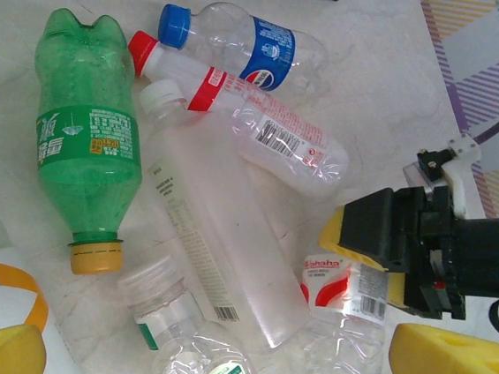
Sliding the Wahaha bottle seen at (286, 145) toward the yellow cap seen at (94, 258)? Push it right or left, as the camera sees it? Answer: Left
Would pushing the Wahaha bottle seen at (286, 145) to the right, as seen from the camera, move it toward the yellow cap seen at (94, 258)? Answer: No
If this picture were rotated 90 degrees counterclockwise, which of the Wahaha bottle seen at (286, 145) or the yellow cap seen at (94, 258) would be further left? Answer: The Wahaha bottle
